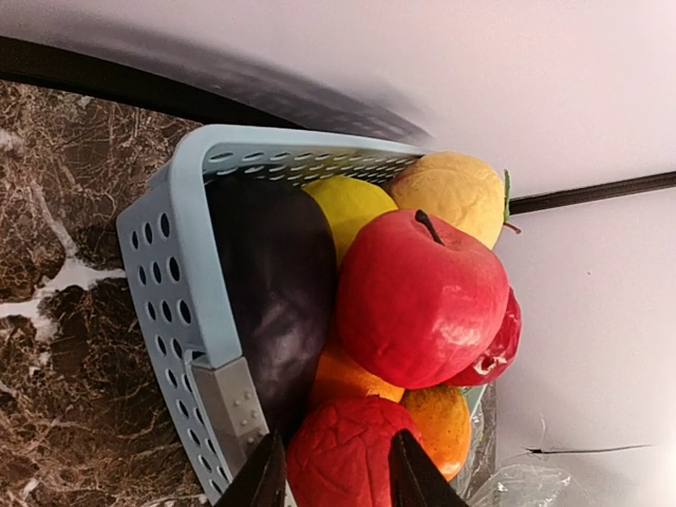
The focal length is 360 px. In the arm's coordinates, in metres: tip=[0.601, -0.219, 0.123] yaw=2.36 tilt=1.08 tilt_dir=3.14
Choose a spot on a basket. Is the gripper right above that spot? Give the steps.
Basket: at (170, 319)
Where the gripper would land: (191, 411)
Gap right in the image ≈ -0.020 m
Gap up in the image ≈ 0.038 m
Image right, in the arm's axes = (cos(yaw), sin(yaw)) = (cos(2.36), sin(2.36)) = (-0.710, 0.704)
Image up, in the arm's axes = (-sin(yaw), cos(yaw)) = (-0.704, -0.710)
Move = gap right × image right + gap up × image up = -0.020 × (-0.710, 0.704) + 0.038 × (-0.704, -0.710) = (-0.013, -0.041) m
New position = tip + move = (0.601, -0.219) + (-0.013, -0.041) = (0.588, -0.260) m
Distance to move = √((-0.013)² + (-0.041)²) = 0.043 m
Lined up (within 0.02 m)? 0.043 ≥ 0.02, so no
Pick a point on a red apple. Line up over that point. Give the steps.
Red apple: at (424, 290)
Where the gripper would land: (191, 411)
Gap right in the image ≈ 0.030 m
Gap up in the image ≈ 0.047 m
Image right, in the arm's axes = (cos(yaw), sin(yaw)) = (cos(2.36), sin(2.36)) = (-0.710, 0.704)
Image up, in the arm's axes = (-sin(yaw), cos(yaw)) = (-0.704, -0.710)
Move = gap right × image right + gap up × image up = 0.030 × (-0.710, 0.704) + 0.047 × (-0.704, -0.710) = (-0.054, -0.012) m
New position = tip + move = (0.601, -0.219) + (-0.054, -0.012) = (0.547, -0.231) m
Distance to move = √((-0.054)² + (-0.012)²) = 0.055 m
Lined up already (within 0.02 m)? 0.055 ≥ 0.02, so no
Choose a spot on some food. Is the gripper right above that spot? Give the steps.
Food: at (456, 187)
Where the gripper would land: (191, 411)
Gap right in the image ≈ 0.094 m
Gap up in the image ≈ 0.109 m
Image right, in the arm's axes = (cos(yaw), sin(yaw)) = (cos(2.36), sin(2.36)) = (-0.710, 0.704)
Image up, in the arm's axes = (-sin(yaw), cos(yaw)) = (-0.704, -0.710)
Move = gap right × image right + gap up × image up = 0.094 × (-0.710, 0.704) + 0.109 × (-0.704, -0.710) = (-0.143, -0.011) m
New position = tip + move = (0.601, -0.219) + (-0.143, -0.011) = (0.458, -0.230) m
Distance to move = √((-0.143)² + (-0.011)²) = 0.143 m
Lined up (within 0.02 m)? 0.143 ≥ 0.02, so no
